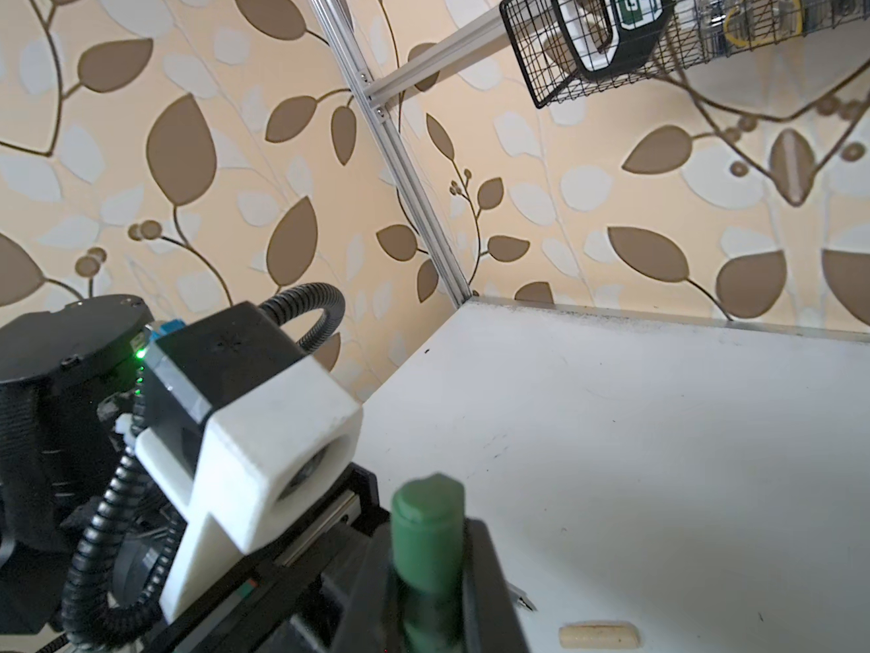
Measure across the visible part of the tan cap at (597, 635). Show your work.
Physical size ≈ 6.0 cm
Endpoints: (559, 635), (639, 635)
Size in pixels = 639 − 559 = 80 px
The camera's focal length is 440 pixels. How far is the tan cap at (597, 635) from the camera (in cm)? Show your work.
Distance from the camera = focal length × physical size / size in pixels = 440 × 6.0 / 80 = 33.0 cm
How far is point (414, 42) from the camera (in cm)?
69.2
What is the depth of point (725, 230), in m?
0.516
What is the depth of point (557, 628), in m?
0.368
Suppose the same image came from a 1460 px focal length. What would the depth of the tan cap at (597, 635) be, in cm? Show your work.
Distance from the camera = focal length × physical size / size in pixels = 1460 × 6.0 / 80 = 109.5 cm
